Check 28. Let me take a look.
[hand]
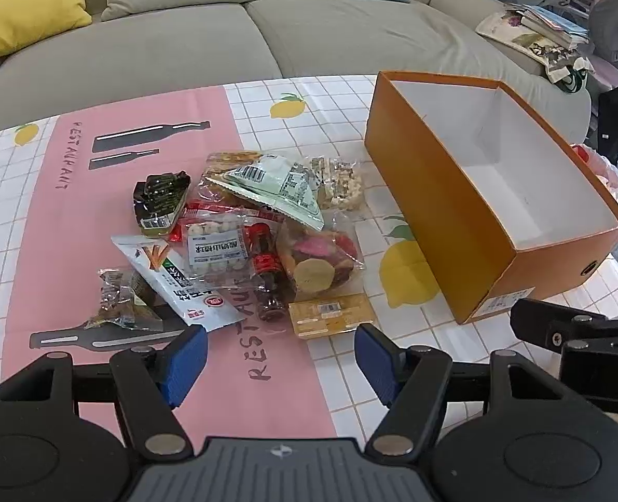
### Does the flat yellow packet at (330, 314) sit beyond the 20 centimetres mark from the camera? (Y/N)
Y.

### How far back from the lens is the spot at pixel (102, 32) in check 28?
Roughly 72.8 centimetres.

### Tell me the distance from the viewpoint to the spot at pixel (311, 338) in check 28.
Roughly 31.6 centimetres.

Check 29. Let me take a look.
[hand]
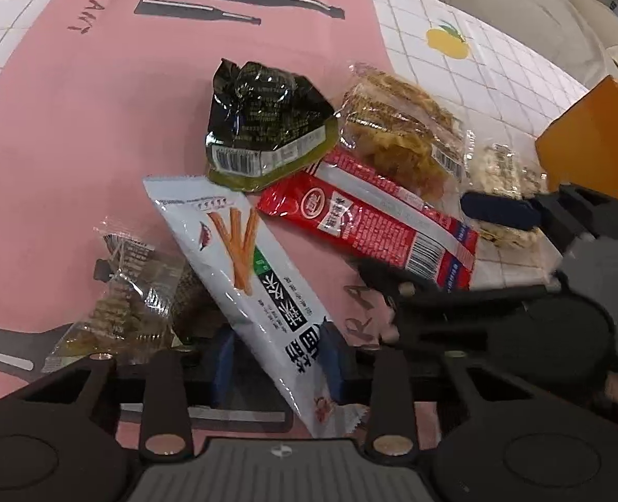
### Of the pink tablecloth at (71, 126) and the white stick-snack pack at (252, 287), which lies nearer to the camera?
The white stick-snack pack.

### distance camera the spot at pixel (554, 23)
Roughly 54.2 centimetres.

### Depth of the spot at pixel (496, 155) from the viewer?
Roughly 26.3 centimetres.

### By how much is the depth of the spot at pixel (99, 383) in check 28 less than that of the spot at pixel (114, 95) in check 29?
11.8 centimetres.

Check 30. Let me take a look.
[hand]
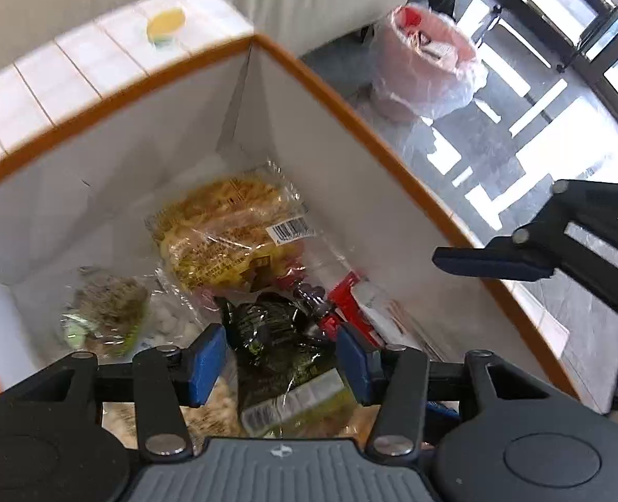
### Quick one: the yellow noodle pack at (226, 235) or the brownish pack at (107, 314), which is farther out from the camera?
The yellow noodle pack.

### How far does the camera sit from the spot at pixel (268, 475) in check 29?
Roughly 5.4 centimetres.

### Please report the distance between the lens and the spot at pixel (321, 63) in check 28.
Roughly 70.3 centimetres.

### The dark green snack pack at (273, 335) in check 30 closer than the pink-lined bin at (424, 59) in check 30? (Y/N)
Y.

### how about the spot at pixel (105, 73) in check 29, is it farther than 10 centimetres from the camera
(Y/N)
Y.

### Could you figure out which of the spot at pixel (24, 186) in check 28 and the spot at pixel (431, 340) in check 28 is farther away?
The spot at pixel (24, 186) in check 28.

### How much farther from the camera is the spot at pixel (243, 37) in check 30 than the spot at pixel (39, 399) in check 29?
12.7 centimetres.

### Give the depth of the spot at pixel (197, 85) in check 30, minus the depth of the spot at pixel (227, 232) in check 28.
-16.5 centimetres.

